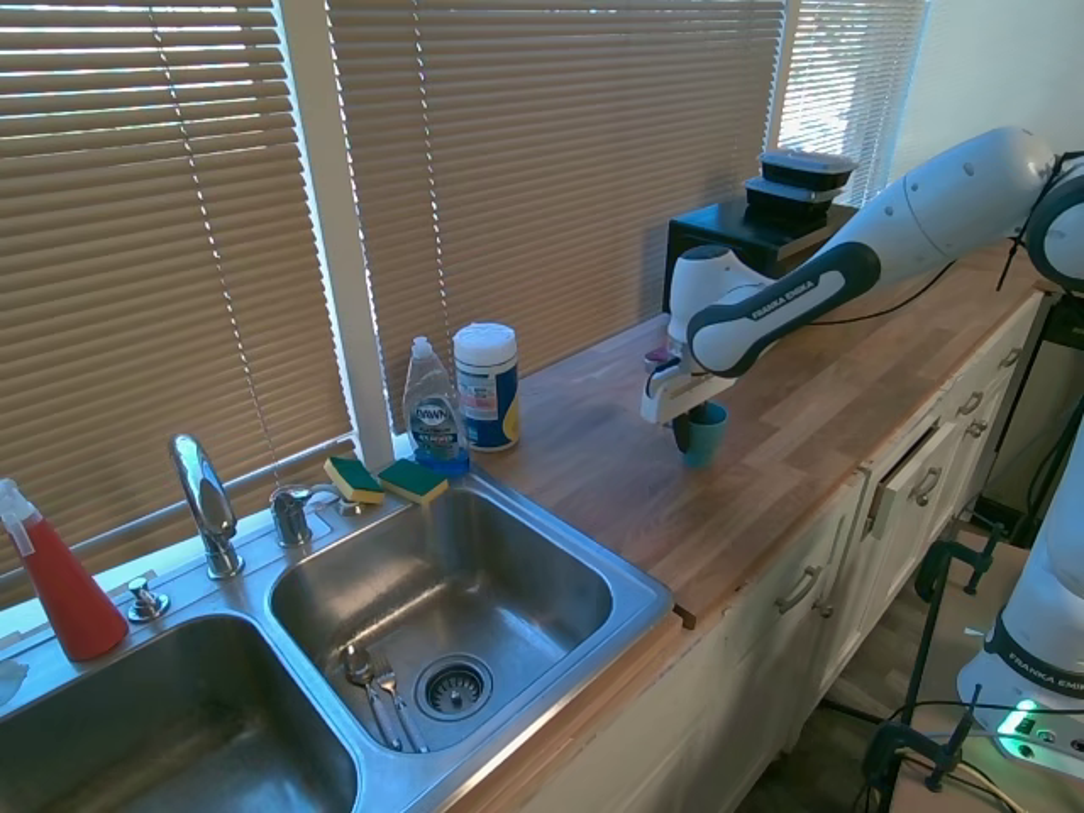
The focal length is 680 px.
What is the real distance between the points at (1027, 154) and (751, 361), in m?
0.342
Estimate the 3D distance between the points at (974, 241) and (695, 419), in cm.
50.1
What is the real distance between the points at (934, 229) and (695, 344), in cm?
29.2
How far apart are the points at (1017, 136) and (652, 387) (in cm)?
51.5
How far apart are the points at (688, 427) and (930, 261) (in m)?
0.452
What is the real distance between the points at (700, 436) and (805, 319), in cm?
37.6
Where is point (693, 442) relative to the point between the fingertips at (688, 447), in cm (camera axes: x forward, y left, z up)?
0.0, -0.9, 0.9
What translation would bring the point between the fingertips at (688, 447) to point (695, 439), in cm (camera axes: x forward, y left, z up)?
-0.6, -1.0, 1.5
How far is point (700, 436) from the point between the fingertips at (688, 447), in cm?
2.9
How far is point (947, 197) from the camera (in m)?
0.685
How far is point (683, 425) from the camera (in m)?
1.092
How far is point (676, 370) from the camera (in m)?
1.029
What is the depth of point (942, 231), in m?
0.701
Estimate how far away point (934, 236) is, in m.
0.708
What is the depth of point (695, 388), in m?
1.056
